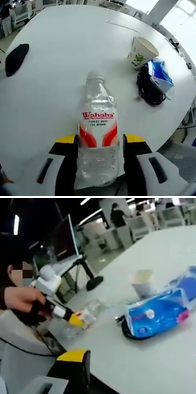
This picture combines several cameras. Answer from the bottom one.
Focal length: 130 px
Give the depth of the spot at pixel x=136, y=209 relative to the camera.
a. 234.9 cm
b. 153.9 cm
a.
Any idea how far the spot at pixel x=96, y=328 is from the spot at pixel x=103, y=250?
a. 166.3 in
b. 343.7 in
a.
